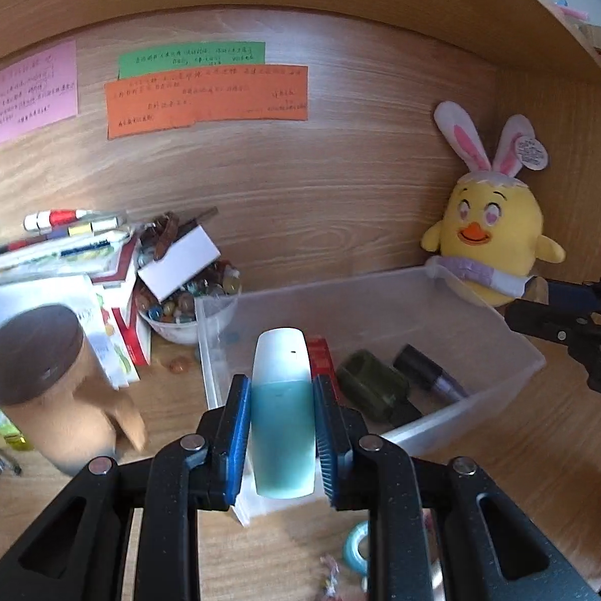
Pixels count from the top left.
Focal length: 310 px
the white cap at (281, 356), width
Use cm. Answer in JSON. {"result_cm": 2.2}
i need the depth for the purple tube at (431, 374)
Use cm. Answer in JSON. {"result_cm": 24.5}
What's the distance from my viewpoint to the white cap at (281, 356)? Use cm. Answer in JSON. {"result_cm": 12.0}
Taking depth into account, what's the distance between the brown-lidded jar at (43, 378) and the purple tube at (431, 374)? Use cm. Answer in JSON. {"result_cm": 28.7}
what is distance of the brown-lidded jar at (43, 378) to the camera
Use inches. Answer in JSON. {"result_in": 5.1}
